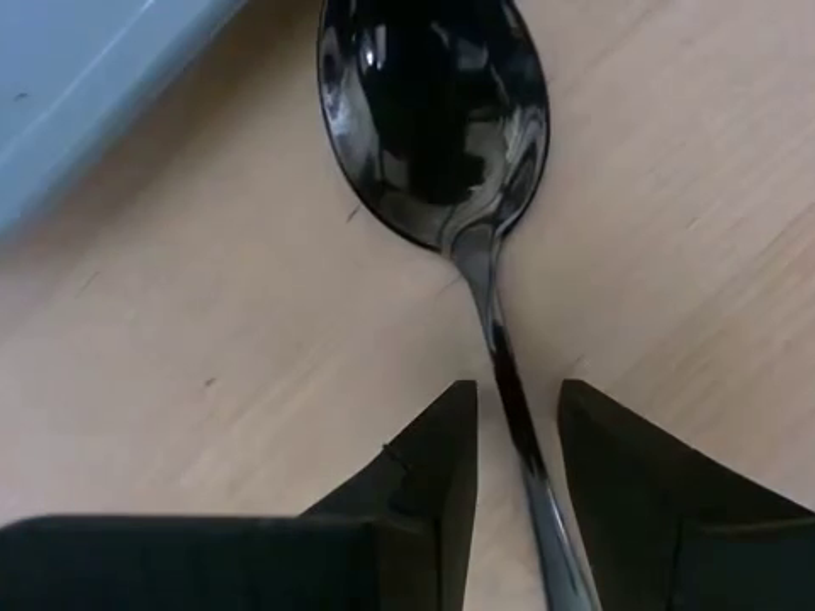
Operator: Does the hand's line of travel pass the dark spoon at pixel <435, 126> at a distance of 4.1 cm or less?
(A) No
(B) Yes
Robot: (A) No
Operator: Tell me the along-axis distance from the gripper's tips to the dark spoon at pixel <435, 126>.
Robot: 1.1 cm
